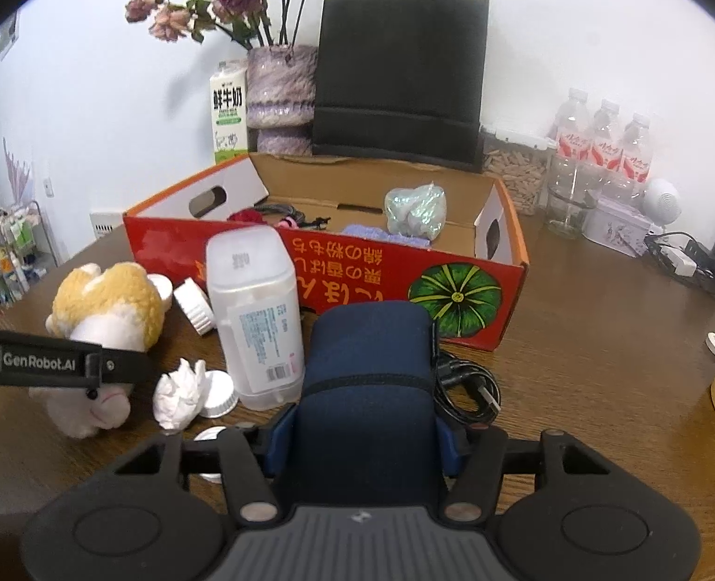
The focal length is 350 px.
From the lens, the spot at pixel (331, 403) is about one hundred twenty-two millimetres away.
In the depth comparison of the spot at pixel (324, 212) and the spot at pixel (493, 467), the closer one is the spot at pixel (493, 467).
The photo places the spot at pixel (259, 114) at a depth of five hundred fourteen millimetres.
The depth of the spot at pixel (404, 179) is four hundred three millimetres.
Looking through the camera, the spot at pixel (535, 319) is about two hundred sixty-six millimetres away.
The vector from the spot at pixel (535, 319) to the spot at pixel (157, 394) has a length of two hundred eighty-one millimetres.
